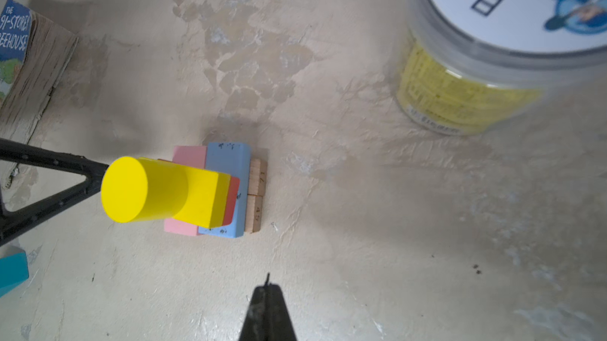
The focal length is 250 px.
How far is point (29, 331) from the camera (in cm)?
26.0
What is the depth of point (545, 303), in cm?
13.2
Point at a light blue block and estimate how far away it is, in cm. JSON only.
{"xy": [0, 274], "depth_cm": 26.4}
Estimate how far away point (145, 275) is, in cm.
22.0
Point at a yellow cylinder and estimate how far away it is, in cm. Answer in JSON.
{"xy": [144, 186], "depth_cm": 11.8}
